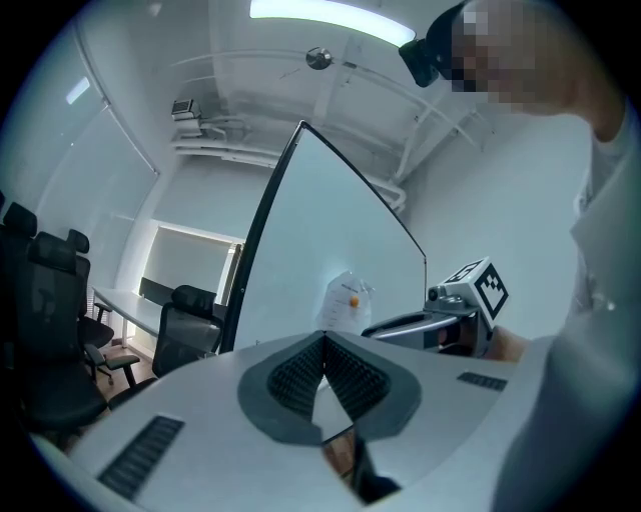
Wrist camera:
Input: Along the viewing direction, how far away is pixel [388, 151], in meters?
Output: 2.02 m.
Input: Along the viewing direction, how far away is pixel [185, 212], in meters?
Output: 1.53 m.
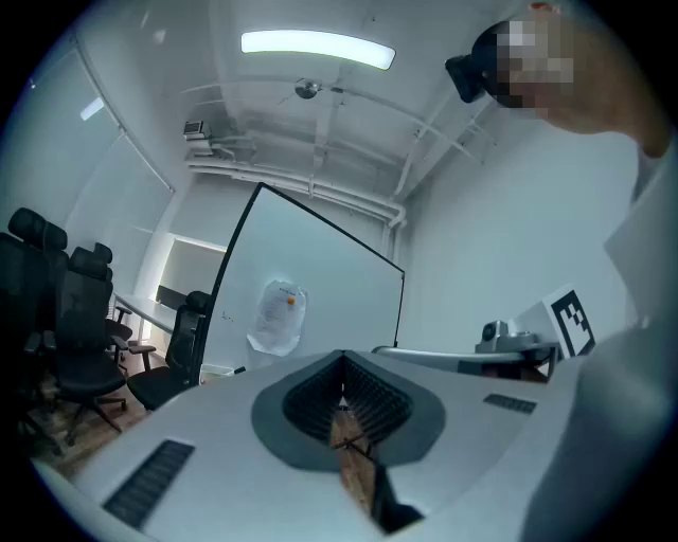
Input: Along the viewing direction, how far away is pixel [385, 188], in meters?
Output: 2.44 m.
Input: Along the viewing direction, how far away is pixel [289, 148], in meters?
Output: 2.17 m.
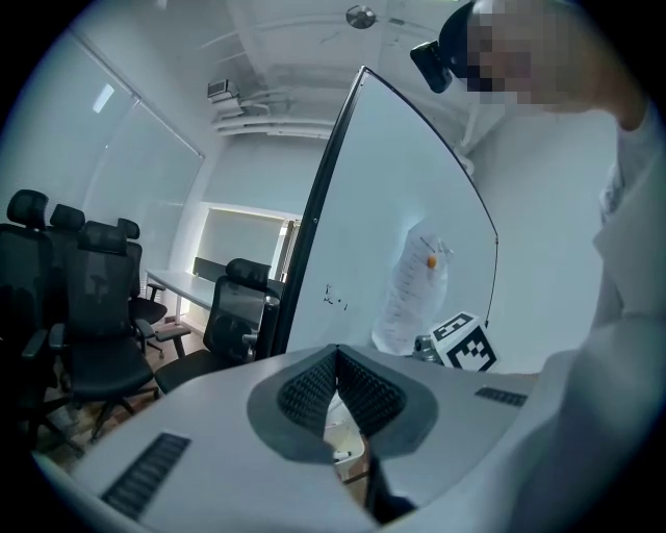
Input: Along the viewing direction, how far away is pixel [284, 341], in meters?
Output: 0.19 m.
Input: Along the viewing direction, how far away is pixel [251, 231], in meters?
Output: 1.83 m.
